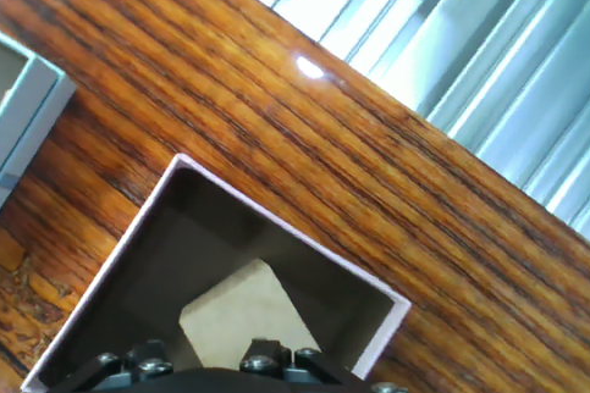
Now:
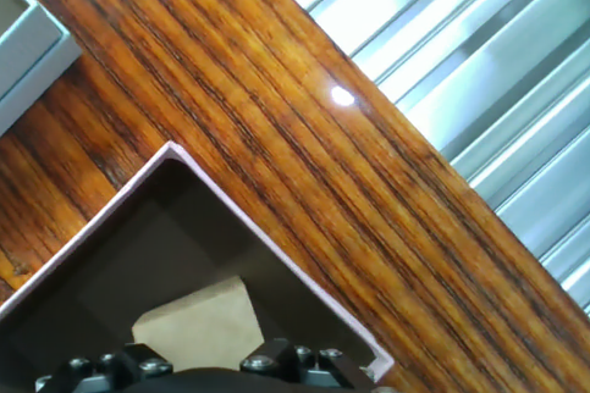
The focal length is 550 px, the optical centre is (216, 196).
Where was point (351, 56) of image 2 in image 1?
[319, 40]
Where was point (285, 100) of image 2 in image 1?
[268, 93]
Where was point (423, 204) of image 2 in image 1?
[409, 161]
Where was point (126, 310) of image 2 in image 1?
[168, 307]
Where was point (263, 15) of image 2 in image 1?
[232, 19]
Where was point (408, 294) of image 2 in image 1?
[412, 243]
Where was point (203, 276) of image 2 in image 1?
[227, 265]
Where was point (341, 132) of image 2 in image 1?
[324, 111]
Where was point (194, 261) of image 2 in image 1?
[217, 253]
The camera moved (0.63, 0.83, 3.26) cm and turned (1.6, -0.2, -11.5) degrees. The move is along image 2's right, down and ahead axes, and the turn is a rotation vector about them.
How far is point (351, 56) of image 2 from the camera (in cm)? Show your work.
In image 1: (319, 40)
Lens distortion: small
With the camera's turn undone = (319, 40) rotated by (-1.6, 0.2, 11.5) degrees = (348, 80)
Shift in y = 80 - 56 = 24 px
Pixels from centre = 80 - 196 = -116 px
Depth = (focal length * move down - pixels from centre * move ahead) / shift = (550 * 0.83 - (-116) * 3.26) / 24 = (456.5 - (-378.16)) / 24 = 834.66 / 24 = 34.8 cm
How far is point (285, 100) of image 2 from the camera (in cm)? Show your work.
In image 1: (268, 93)
Lens distortion: small
With the camera's turn undone = (268, 93) rotated by (-1.6, 0.2, 11.5) degrees = (288, 121)
Shift in y = 121 - 100 = 21 px
Pixels from centre = 121 - 196 = -75 px
Depth = (focal length * move down - pixels from centre * move ahead) / shift = (550 * 0.83 - (-75) * 3.26) / 21 = (456.5 - (-244.5)) / 21 = 701 / 21 = 33.4 cm
